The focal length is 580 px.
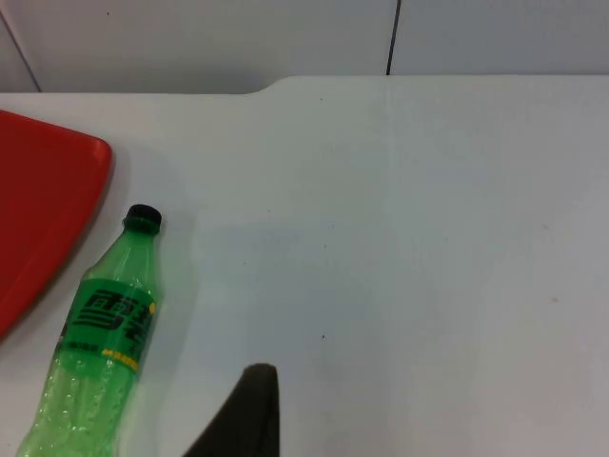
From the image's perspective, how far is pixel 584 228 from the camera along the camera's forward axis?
1.775 ft

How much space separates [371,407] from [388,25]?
0.377 meters

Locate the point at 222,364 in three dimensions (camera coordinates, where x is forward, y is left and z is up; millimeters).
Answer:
(474, 66, -97)

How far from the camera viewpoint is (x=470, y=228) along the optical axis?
541mm

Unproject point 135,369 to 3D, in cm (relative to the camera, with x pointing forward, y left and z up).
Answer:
(44.4, 12.8, -9.5)

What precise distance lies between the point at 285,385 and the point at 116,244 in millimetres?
182

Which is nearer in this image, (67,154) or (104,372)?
(104,372)

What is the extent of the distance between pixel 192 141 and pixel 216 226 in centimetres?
11.1

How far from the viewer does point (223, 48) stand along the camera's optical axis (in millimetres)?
622

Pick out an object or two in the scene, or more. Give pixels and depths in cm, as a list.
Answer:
- bottle (99, 333): 42.4 cm

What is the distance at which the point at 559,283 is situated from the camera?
510mm

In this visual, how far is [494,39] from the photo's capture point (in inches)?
23.91

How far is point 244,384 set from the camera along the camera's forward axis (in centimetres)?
10.5

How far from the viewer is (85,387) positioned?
1.336 feet

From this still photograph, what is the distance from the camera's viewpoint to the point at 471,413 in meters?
0.451

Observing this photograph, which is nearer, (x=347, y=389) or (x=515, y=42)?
(x=347, y=389)

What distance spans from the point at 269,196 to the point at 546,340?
0.277 metres

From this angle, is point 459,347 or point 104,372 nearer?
point 104,372
